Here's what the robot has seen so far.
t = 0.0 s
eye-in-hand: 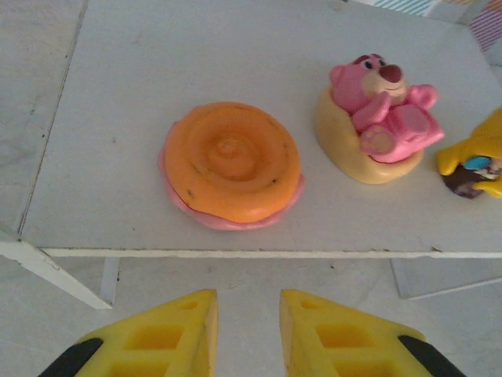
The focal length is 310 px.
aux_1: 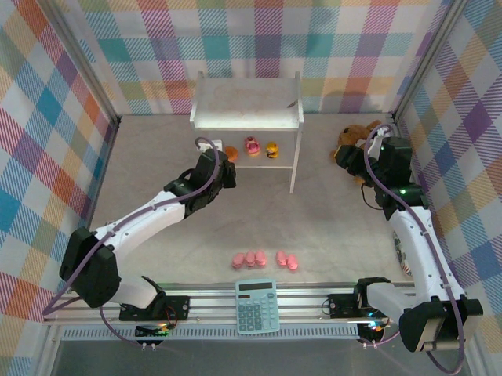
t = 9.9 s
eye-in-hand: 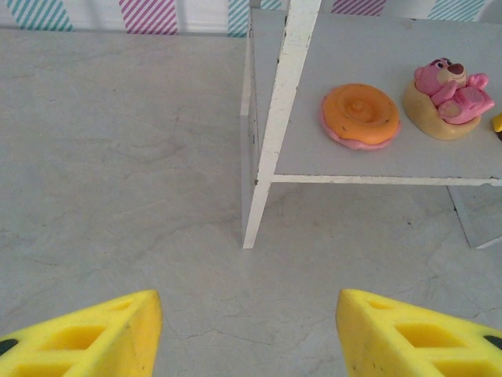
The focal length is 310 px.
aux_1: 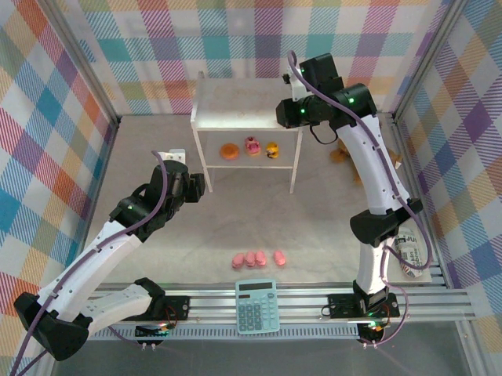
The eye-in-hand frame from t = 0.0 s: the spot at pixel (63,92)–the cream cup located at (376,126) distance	5.6 in
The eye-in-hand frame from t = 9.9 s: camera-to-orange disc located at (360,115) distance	9.0 in
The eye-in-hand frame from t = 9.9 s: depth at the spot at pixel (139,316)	3.0 in
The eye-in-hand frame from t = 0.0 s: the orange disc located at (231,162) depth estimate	4.9 in
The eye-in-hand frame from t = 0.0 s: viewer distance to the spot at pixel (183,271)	10.8 in
